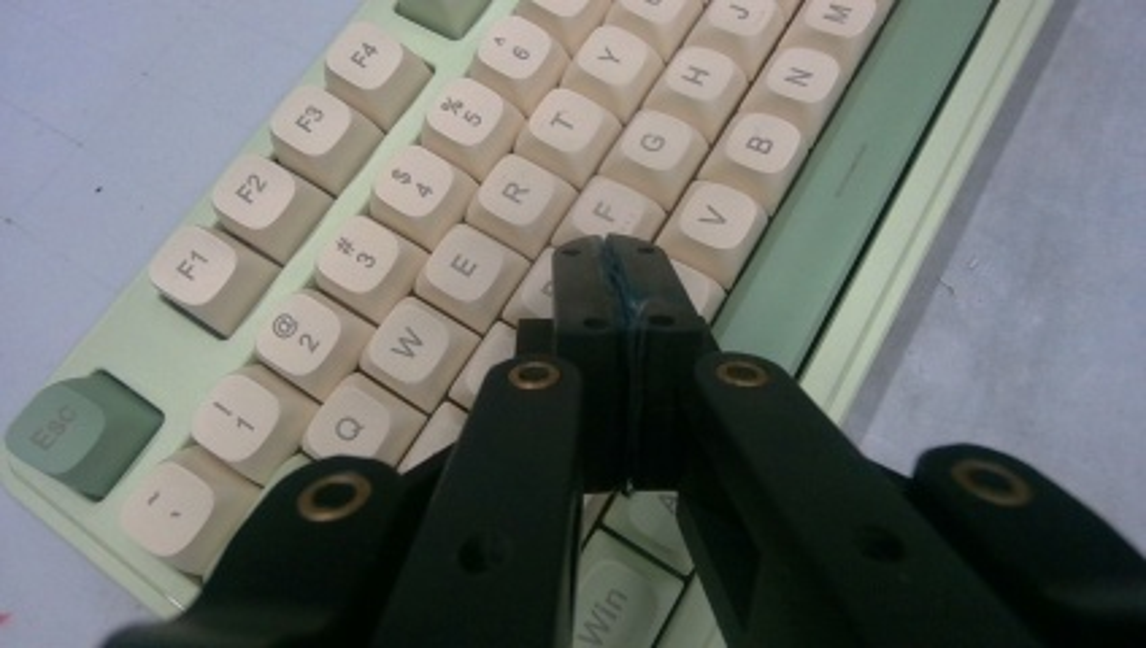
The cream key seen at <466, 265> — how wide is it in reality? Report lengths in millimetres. roughly 17 mm
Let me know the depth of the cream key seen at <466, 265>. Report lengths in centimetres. roughly 11.6 cm
